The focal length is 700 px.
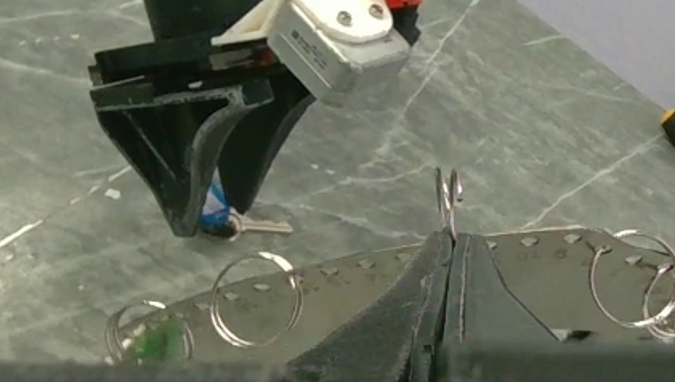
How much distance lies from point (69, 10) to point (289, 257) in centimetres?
22.8

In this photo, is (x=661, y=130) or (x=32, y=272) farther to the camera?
(x=661, y=130)

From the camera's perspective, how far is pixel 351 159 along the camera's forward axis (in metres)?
0.487

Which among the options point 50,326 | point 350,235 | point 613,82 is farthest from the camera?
point 613,82

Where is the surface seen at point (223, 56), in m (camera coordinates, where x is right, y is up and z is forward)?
(-0.046, 0.056, 0.305)

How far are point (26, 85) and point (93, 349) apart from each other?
17.6 centimetres

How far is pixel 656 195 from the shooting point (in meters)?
0.561

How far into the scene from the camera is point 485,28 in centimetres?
63.9

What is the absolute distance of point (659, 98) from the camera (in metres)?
0.655

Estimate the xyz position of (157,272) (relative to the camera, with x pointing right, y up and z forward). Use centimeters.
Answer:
(-9.1, -4.2, 39.8)

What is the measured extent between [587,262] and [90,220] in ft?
1.013

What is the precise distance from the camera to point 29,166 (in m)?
0.417

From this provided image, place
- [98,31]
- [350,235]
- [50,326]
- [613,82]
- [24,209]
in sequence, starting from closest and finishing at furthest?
[50,326]
[24,209]
[350,235]
[98,31]
[613,82]

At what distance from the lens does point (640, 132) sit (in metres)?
0.613

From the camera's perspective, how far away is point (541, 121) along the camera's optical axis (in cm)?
57.7

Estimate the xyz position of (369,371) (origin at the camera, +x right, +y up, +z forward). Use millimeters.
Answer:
(4, -20, 80)

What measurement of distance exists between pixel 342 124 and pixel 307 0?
24.2 cm

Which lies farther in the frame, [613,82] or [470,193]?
[613,82]

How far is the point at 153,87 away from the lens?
332mm

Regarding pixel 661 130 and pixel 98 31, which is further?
pixel 661 130

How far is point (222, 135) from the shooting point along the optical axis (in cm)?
33.5

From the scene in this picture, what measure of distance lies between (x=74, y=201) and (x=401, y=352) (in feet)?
1.169

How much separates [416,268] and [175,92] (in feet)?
0.763
